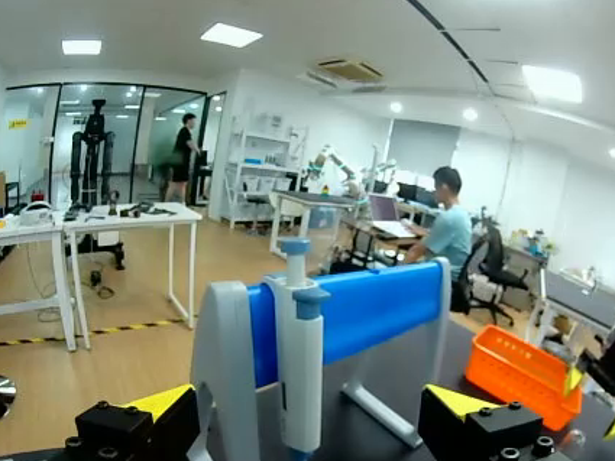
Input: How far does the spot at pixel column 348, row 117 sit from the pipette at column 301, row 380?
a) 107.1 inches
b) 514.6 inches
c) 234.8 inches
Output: c)
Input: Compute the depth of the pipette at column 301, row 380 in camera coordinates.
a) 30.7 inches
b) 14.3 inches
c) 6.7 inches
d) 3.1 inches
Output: c)
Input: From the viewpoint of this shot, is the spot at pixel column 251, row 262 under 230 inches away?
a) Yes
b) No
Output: a)
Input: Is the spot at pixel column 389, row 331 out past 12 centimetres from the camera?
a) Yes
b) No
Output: a)
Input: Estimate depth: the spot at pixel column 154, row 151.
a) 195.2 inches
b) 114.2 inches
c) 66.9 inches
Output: a)
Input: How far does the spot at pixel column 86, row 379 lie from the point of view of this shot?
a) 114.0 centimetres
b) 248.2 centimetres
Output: a)
